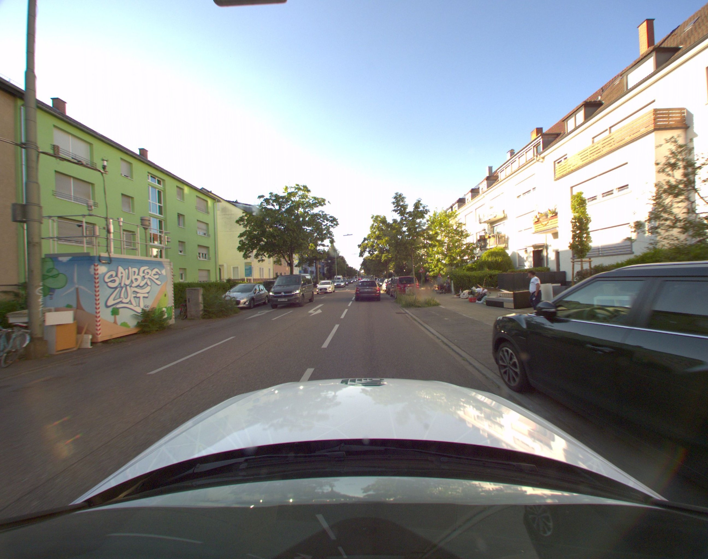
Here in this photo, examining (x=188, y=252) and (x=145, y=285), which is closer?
(x=145, y=285)

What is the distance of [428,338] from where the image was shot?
6800 millimetres

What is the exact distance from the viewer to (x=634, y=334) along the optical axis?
1.96 meters

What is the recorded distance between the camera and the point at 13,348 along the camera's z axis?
5.88 meters

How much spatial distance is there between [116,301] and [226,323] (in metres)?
3.36

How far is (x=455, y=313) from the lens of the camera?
34.7 ft

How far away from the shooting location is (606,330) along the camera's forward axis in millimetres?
2204

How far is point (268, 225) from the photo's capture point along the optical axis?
23.1m

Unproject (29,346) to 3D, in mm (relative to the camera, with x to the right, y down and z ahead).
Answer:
(-7324, 1502, 5885)

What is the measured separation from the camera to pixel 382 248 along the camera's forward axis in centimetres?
3385

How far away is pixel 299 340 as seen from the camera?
260 inches

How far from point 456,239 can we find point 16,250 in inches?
1332

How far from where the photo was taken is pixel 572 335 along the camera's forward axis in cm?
250

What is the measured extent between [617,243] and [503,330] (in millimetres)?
15380

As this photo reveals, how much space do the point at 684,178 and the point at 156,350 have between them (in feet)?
42.0

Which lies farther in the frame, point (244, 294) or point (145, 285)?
point (244, 294)

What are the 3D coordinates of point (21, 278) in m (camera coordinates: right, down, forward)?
(-18.26, 0.05, 14.32)

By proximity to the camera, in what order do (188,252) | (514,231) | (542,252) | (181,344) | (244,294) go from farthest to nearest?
(188,252) > (514,231) > (542,252) > (244,294) > (181,344)

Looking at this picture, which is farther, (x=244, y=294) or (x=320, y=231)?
(x=320, y=231)

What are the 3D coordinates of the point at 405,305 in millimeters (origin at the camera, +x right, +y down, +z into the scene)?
(2469, 1444, 14078)

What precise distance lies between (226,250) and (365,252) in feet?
74.6

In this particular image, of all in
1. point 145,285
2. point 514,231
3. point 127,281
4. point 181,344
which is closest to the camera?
point 181,344

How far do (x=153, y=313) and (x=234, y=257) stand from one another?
3595 cm
